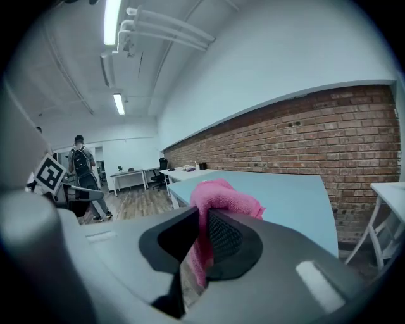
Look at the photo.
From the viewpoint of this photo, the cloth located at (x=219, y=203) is 10 cm away.
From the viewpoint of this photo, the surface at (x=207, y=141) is 143 cm away.
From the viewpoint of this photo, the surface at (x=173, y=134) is 216 cm away.
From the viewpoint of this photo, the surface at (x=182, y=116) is 167 cm away.
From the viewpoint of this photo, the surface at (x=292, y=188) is 43 cm away.
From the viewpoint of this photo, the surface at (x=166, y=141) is 275 cm away.
